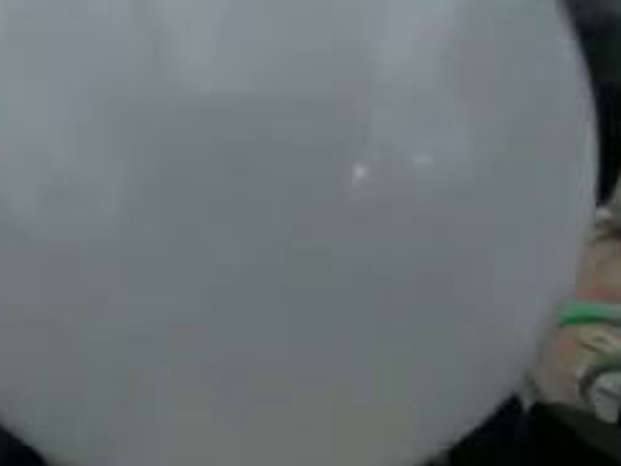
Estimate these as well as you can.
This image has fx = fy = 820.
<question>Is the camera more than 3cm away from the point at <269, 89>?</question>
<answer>yes</answer>
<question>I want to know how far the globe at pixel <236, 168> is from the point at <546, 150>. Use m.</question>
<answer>0.024m</answer>
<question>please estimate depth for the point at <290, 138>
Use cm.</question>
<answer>5.7cm</answer>
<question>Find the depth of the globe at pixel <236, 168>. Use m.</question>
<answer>0.056m</answer>
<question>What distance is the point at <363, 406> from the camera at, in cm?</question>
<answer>6.1cm</answer>
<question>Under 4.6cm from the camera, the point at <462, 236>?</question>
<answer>no</answer>
